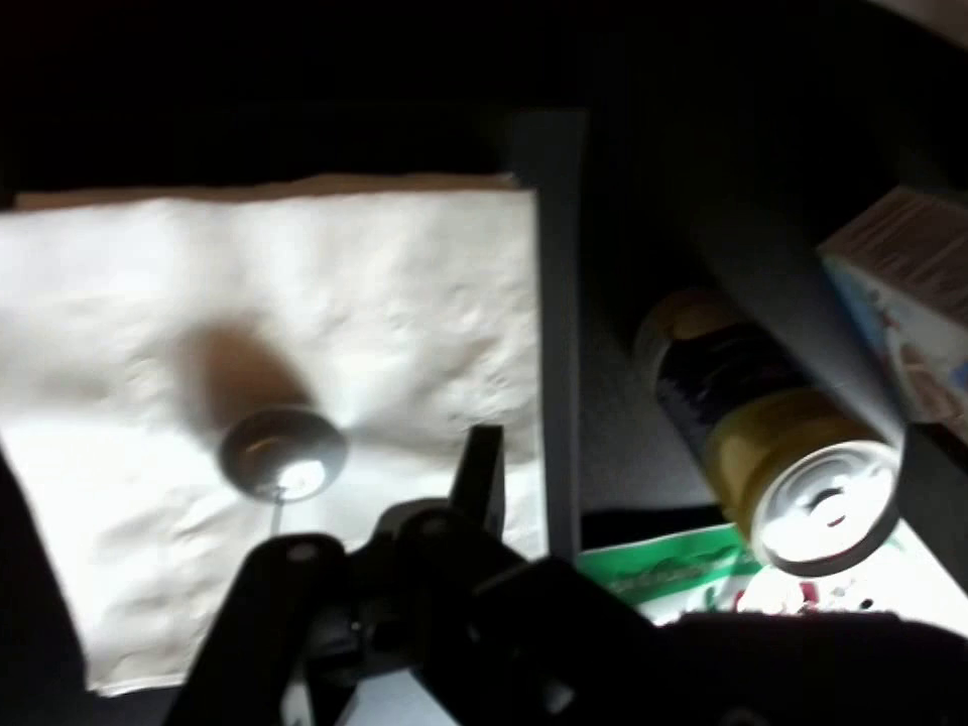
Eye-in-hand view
estimated width of the can	5.0 cm
the can camera depth	22.7 cm
